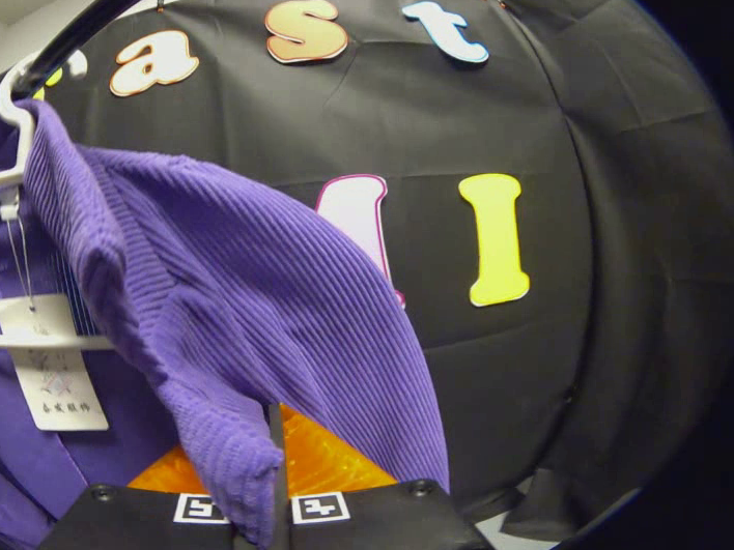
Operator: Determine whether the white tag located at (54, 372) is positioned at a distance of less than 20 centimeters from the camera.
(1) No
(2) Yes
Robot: (2)
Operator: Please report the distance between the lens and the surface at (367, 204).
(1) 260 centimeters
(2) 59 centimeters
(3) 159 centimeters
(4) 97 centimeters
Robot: (2)
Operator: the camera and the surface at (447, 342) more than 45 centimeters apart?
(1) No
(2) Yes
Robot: (2)
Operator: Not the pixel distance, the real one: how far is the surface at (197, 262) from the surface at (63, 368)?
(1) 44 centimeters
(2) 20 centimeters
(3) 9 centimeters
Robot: (3)
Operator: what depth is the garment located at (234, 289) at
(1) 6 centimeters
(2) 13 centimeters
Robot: (2)
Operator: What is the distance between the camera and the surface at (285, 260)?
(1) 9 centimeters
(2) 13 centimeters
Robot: (2)
